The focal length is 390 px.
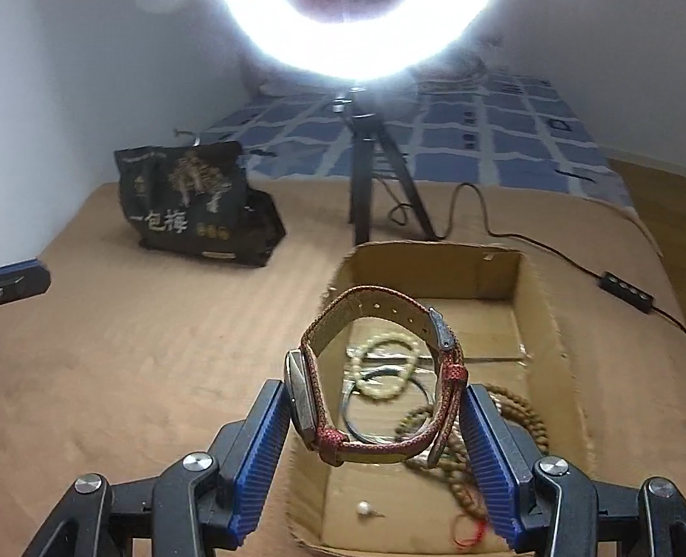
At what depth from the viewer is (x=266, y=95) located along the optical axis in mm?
1145

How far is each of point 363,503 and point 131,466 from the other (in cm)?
20.0

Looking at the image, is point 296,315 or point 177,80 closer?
point 296,315

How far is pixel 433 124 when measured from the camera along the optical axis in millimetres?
807

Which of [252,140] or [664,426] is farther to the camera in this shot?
[252,140]

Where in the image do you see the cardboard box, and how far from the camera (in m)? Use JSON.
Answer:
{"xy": [551, 328], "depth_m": 0.263}

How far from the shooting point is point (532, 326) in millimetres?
299

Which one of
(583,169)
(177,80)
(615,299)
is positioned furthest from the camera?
(177,80)

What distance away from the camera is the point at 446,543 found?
20.1 centimetres

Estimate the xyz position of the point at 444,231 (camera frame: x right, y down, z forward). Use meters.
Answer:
(0.124, -0.058, 0.467)

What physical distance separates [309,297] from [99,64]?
2.296 feet

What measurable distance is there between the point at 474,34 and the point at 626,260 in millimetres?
790

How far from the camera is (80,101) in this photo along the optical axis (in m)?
0.588

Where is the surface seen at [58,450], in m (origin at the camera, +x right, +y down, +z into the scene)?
(-0.284, 0.165, 0.278)

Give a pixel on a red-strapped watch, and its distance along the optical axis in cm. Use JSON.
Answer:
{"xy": [377, 372], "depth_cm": 31.4}

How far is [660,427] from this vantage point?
0.232 metres

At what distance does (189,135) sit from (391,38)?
2.718ft

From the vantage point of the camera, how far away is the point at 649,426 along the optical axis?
0.235 metres

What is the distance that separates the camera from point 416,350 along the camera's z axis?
317mm
